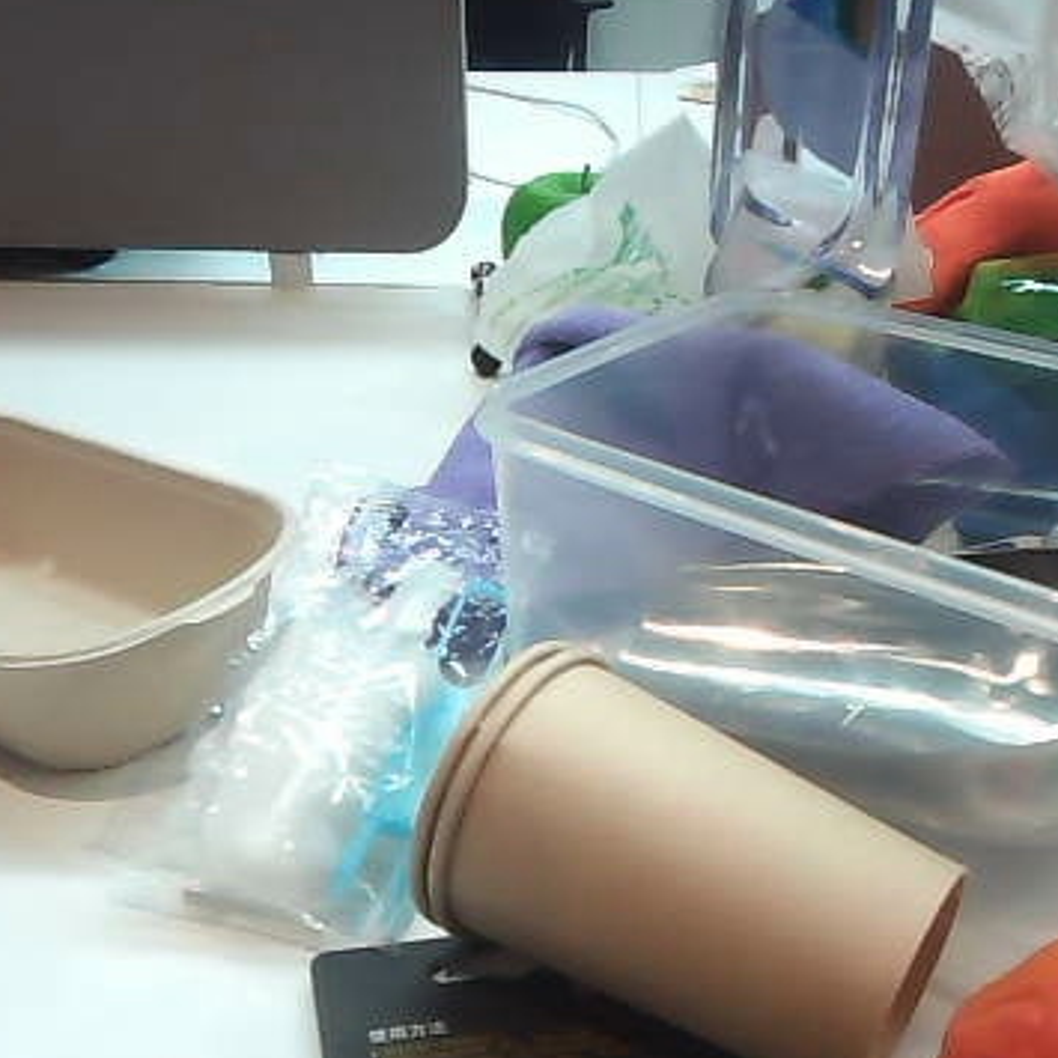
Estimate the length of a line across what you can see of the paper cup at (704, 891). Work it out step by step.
Physical span ≈ 5.7 cm
Edge pixels: (641, 1007), (775, 765)
Apparent span = √((775 − 641)² + (1007 − 765)²) = 277 px
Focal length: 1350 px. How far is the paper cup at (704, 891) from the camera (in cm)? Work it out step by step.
Distance = focal length × physical span ÷ apparent span = 1350 × 5.7 ÷ 277 = 27.8 cm
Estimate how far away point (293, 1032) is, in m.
0.290
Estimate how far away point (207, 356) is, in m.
0.661
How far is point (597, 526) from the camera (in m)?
0.319
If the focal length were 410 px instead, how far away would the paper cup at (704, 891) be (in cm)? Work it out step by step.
Distance = focal length × physical span ÷ apparent span = 410 × 5.7 ÷ 277 = 8.4 cm
